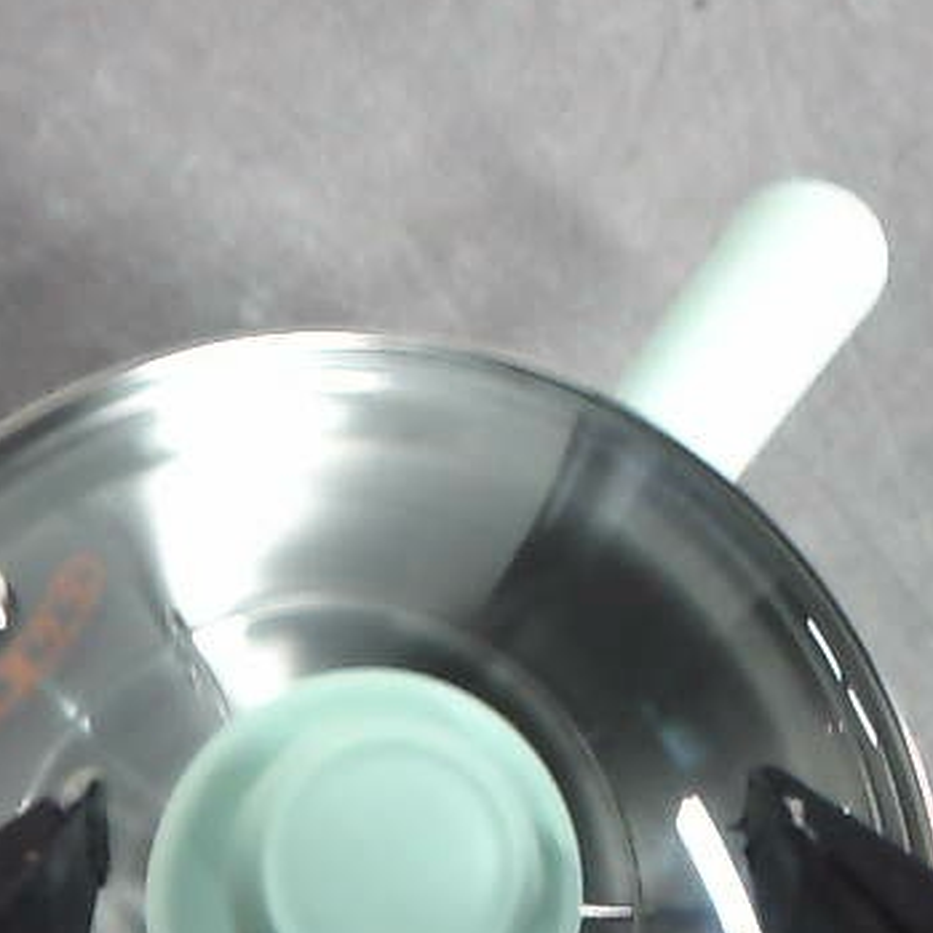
is the lid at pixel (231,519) farther from the camera than the mint-green knob or closer? one word please
Answer: farther
Which way should the gripper move sideways to get away from the lid, left or right?
Answer: right
On the screen, to get to the mint-green knob, which vertical direction does the lid need to take?
Answer: down
